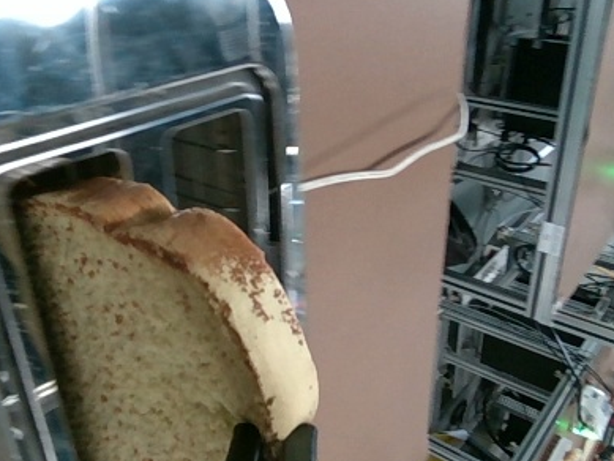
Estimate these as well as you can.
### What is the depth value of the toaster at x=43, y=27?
0.147 m

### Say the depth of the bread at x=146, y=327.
0.164 m

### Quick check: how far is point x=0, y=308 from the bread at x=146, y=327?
0.038 m

